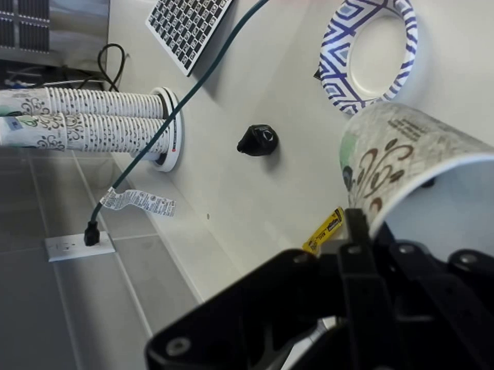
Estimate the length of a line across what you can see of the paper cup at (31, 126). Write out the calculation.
Real size ~ 7.4 cm
Endpoints: (31, 115), (33, 147)
Size in pixels = sqrt((33 - 31)**2 + (147 - 115)**2) = 32 px
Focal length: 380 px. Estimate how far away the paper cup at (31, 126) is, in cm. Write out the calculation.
Distance from the camera = focal length * real size / size in pixels = 380 * 7.4 / 32 = 87.9 cm
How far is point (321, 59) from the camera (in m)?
0.528
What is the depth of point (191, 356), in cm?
8.3
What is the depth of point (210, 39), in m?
0.863
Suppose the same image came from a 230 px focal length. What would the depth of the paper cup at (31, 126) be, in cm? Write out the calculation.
Distance from the camera = focal length * real size / size in pixels = 230 * 7.4 / 32 = 53.2 cm
